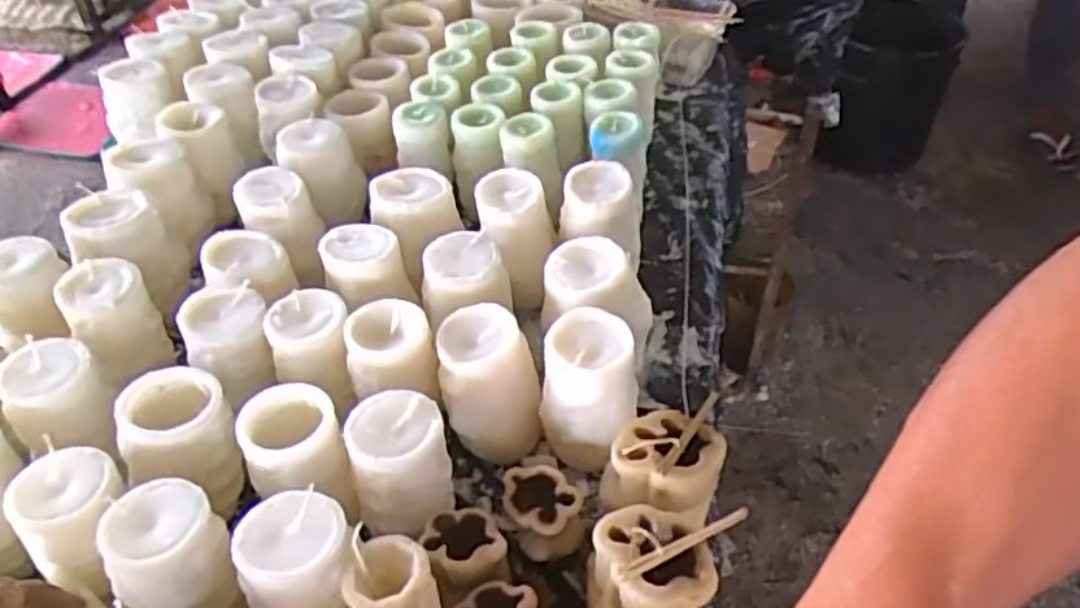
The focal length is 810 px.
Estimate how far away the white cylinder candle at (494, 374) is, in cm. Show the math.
Edge pixels: (467, 306), (511, 463)
Real span ~ 11.9 cm
Apparent span = sqrt((511 - 467)**2 + (463 - 306)**2) = 163 px
Depth = focal length * real span / apparent span = 810 * 11.9 / 163 = 59.1 cm
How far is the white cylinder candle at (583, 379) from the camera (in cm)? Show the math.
Edge pixels: (593, 307), (582, 471)
Real span ~ 11.6 cm
Apparent span = sqrt((593 - 582)**2 + (471 - 307)**2) = 164 px
Depth = focal length * real span / apparent span = 810 * 11.6 / 164 = 57.3 cm
